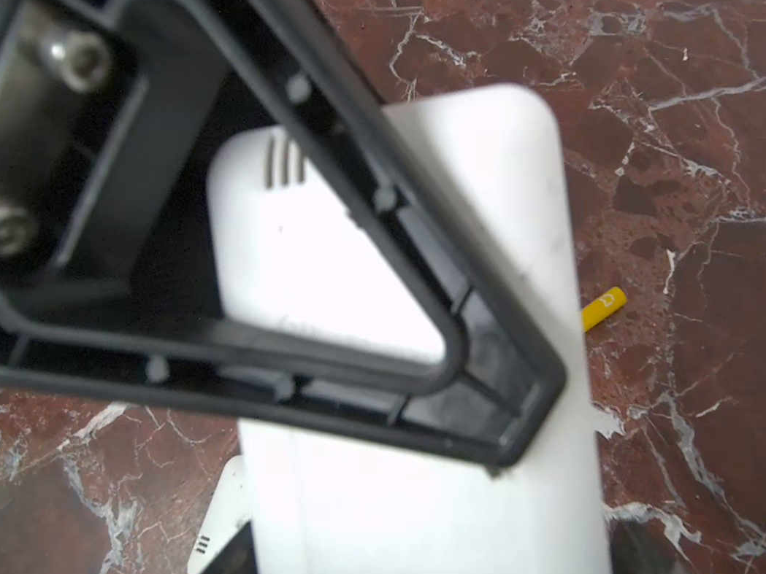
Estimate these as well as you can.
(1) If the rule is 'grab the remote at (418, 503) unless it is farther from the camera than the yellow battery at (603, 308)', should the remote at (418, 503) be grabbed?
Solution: Yes.
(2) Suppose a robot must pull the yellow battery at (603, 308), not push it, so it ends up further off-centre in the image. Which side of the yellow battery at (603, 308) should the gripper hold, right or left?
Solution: Right.
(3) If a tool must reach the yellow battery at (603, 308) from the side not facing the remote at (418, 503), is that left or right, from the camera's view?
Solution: Right.
